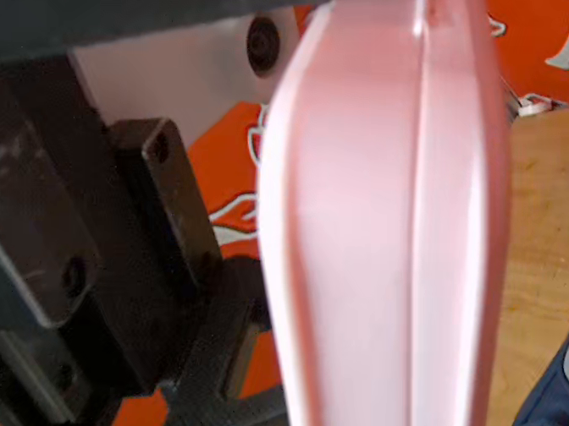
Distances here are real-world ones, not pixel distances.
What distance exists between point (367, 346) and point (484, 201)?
23 mm

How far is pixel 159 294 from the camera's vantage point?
6.54 inches

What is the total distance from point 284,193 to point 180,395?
0.321 ft

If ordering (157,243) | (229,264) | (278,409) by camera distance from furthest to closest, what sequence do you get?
(229,264)
(157,243)
(278,409)

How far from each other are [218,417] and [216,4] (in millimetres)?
91

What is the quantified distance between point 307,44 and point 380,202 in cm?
2.6

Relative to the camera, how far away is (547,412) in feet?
1.123

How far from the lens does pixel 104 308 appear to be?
5.56 inches

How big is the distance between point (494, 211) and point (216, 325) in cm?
11.6

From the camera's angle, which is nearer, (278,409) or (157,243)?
(278,409)

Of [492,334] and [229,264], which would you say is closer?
[492,334]

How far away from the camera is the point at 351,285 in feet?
0.225

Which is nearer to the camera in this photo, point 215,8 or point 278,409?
point 215,8

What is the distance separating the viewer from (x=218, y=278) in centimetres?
18.3

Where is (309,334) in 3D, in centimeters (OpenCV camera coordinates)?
(0.4, 1.4, 7.3)

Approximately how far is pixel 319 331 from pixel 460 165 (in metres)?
0.026

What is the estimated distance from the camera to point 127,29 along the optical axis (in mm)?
92

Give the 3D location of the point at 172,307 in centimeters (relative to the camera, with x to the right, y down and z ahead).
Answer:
(-2.8, 2.4, 17.1)

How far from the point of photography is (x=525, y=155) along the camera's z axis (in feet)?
2.164

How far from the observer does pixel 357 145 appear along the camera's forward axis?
6.6 centimetres

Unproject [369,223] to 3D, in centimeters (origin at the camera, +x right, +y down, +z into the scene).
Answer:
(1.0, 0.1, 6.6)

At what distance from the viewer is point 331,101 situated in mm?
68

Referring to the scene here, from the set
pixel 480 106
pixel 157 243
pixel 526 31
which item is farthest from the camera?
pixel 526 31
